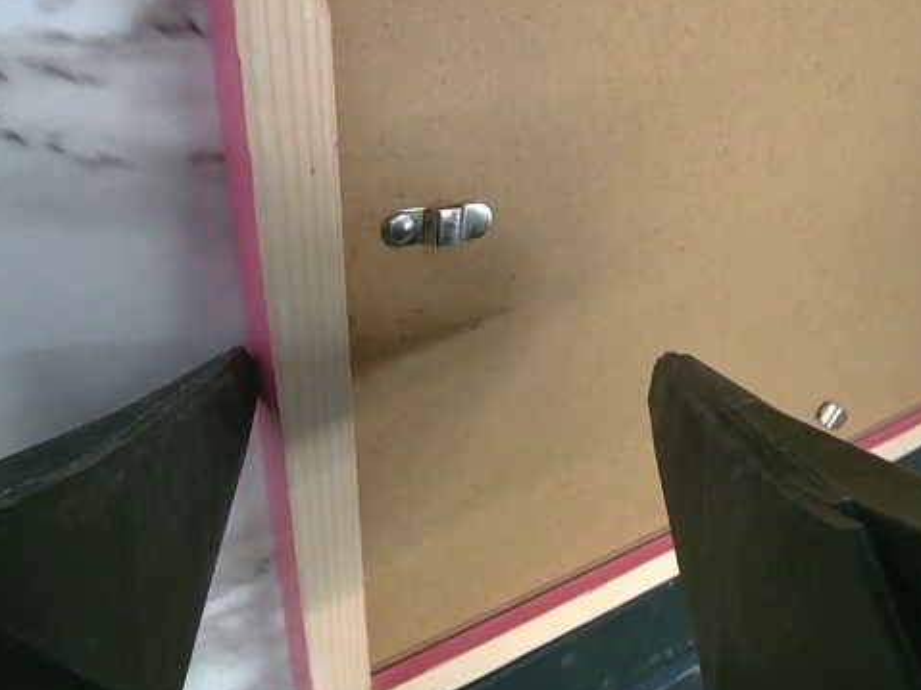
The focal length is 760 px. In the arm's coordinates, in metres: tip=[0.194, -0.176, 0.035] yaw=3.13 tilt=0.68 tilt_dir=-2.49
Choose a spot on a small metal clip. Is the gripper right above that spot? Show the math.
Small metal clip: pixel (452, 225)
Spot straight below the gripper: (408, 326)
Gap right in the picture ≈ 0.012 m
Gap up in the picture ≈ 0.022 m
Picture right, in the arm's axes = (cos(yaw), sin(yaw)) = (cos(3.13), sin(3.13)) = (-1.000, 0.012)
Picture up, in the arm's axes = (-sin(yaw), cos(yaw)) = (-0.012, -1.000)
Move = gap right × picture right + gap up × picture up = 0.012 × (-1.000, 0.012) + 0.022 × (-0.012, -1.000) = (-0.012, -0.022) m
New position = tip + move = (0.194, -0.176) + (-0.012, -0.022) = (0.182, -0.198) m
Distance to move = √((-0.012)² + (-0.022)²) = 0.025 m
Lined up (within 0.02 m)? 0.025 ≥ 0.02, so no
